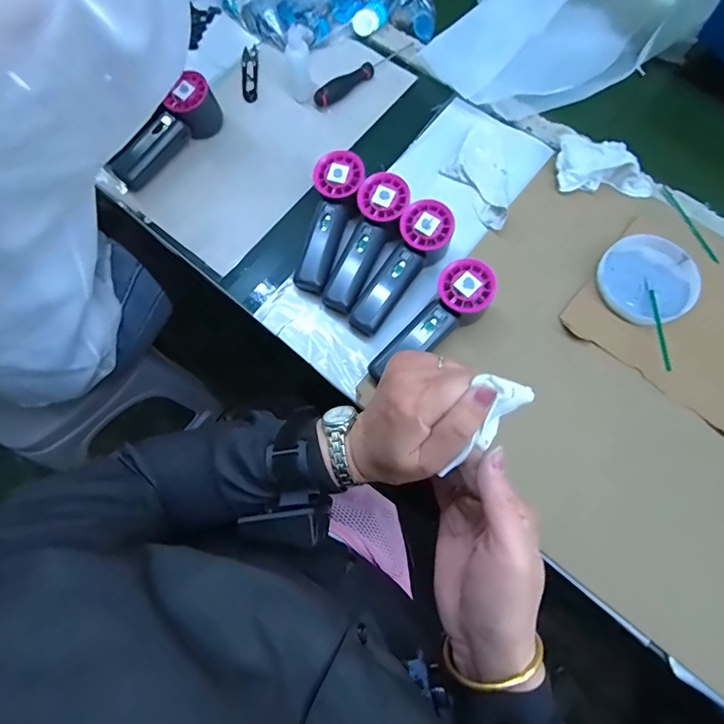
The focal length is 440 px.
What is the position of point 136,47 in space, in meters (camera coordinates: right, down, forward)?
(-0.207, -0.288, 0.401)

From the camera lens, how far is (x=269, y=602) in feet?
0.801

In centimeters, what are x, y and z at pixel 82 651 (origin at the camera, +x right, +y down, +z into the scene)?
(-11.0, 11.4, 17.3)

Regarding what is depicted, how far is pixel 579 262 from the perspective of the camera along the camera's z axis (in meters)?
0.518

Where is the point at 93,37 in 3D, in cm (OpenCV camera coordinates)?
(-23.0, -27.8, 37.5)

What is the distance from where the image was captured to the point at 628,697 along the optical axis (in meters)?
0.954

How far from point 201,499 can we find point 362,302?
0.797ft

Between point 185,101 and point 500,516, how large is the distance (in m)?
0.561

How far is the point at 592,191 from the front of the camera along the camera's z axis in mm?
521

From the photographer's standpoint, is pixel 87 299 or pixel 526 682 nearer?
pixel 526 682

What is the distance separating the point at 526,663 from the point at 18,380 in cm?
63.5

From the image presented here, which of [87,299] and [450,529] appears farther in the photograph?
[87,299]

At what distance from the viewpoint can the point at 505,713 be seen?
0.268 meters

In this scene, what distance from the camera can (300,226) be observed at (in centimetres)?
52.6

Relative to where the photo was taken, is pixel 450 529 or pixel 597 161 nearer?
pixel 450 529

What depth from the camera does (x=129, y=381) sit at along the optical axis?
802 millimetres

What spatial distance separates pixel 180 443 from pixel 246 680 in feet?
0.669

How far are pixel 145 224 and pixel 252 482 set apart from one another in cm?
37.2

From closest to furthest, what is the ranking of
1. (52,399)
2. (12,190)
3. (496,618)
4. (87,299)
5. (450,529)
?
1. (496,618)
2. (450,529)
3. (12,190)
4. (87,299)
5. (52,399)

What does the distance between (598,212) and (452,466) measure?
405 millimetres

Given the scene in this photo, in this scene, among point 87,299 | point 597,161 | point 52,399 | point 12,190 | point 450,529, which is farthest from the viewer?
point 52,399

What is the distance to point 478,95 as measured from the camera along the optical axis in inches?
21.60

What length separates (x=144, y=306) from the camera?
2.205 feet
